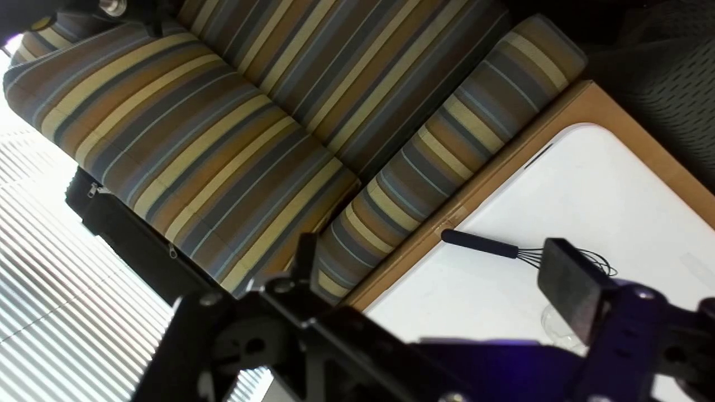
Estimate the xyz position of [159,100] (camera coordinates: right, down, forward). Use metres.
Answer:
(-0.392, -0.202, 0.810)

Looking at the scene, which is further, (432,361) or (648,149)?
(648,149)

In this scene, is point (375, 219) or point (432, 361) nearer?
point (432, 361)

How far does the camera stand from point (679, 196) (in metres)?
0.64

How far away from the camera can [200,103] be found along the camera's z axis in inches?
33.24

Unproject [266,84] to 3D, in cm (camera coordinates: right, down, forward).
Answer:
(-21.8, -28.5, 98.2)

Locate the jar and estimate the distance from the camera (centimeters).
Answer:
[553,329], 71.2 centimeters

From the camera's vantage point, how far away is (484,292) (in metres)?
0.73

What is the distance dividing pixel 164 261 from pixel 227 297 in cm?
120.3

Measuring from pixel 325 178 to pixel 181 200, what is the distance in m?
0.29

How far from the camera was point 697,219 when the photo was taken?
2.035 feet

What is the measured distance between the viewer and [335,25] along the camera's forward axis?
2.997 ft

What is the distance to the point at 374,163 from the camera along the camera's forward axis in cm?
98.1

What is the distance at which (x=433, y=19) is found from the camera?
34.37 inches

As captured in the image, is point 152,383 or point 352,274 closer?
point 152,383

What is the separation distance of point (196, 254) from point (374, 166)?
1.450ft

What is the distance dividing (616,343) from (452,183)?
0.66 m

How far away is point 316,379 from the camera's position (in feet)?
0.32
